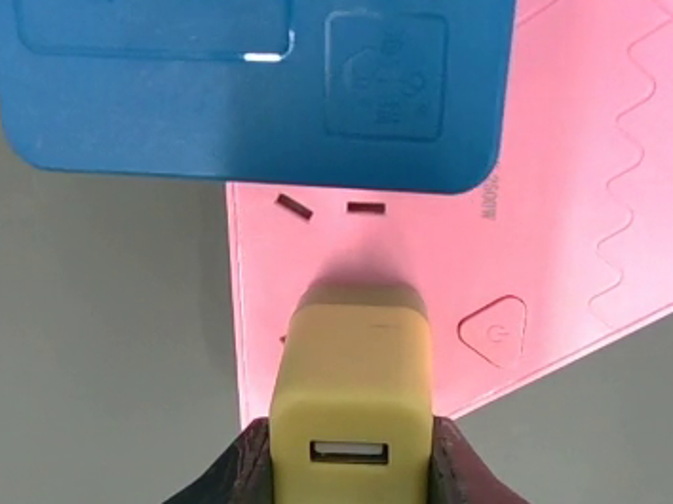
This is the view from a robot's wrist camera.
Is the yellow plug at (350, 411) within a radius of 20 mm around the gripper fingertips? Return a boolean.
false

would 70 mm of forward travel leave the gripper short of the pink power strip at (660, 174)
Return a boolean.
false

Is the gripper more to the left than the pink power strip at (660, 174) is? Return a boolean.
true

